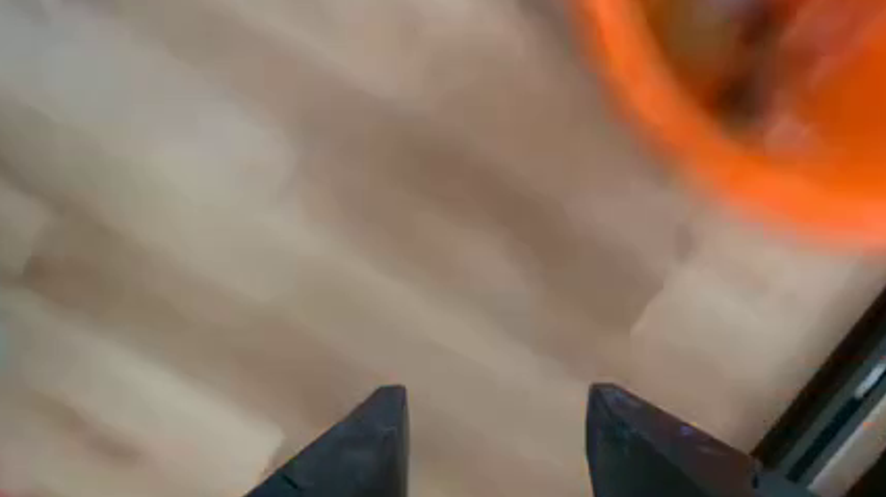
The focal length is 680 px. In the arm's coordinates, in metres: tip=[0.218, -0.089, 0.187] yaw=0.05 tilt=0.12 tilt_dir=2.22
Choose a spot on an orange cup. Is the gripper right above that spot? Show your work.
Orange cup: at (805, 111)
Going straight down, the gripper lands at: (498, 224)
Error right in the picture: about 0.114 m
Error up in the picture: about 0.049 m
Picture right, in the arm's axes = (cos(yaw), sin(yaw)) = (cos(0.05), sin(0.05)) = (0.999, 0.050)
Picture up, in the arm's axes = (-sin(yaw), cos(yaw)) = (-0.050, 0.999)
Move = error right * picture right + error up * picture up = 0.114 * (0.999, 0.050) + 0.049 * (-0.050, 0.999) = (0.111, 0.055) m
Goal = tip + move = (0.218, -0.089) + (0.111, 0.055) = (0.329, -0.034) m
Length of the move = sqrt(0.111^2 + 0.055^2) = 0.124 m
Lined up (within 0.02 m)? 0.124 >= 0.02, so no
